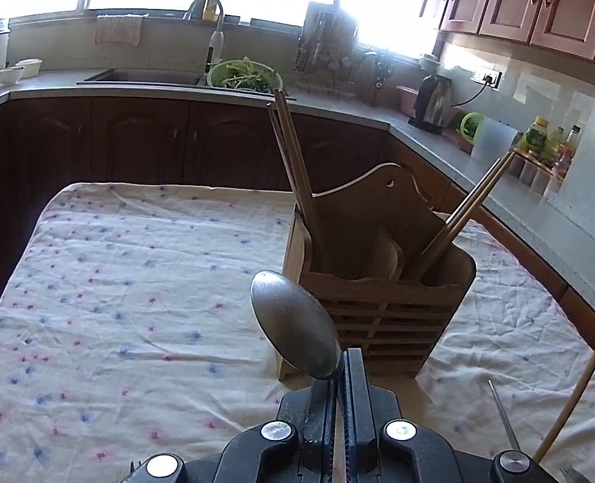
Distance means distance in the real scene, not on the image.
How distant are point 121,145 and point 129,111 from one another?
124mm

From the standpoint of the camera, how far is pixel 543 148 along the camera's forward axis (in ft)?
3.667

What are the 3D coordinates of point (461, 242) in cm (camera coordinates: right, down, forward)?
(29.7, -0.1, 62.4)

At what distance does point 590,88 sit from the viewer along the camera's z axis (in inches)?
36.19

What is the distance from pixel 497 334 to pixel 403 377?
17.8 centimetres

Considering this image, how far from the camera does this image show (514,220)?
2.289ft

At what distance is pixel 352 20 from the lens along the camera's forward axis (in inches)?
56.11

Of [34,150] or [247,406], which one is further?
[34,150]

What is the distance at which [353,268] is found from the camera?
32.1cm

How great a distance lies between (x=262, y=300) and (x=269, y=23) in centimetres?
183.9

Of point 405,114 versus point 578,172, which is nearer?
point 578,172

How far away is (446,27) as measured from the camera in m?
1.351

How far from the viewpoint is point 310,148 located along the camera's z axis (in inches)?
51.10

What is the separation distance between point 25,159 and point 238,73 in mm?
903

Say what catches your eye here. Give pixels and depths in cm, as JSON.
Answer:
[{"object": "flowered white cloth", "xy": [124, 303], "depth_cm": 34.4}, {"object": "metal chopstick", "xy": [502, 413], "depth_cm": 30.5}, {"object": "metal spoon", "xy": [295, 323], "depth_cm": 9.9}, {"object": "wooden utensil holder", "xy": [381, 303], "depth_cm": 27.6}]

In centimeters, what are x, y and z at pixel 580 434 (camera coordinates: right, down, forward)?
(31.2, 21.3, 27.8)

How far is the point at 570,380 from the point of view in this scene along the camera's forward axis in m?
0.355
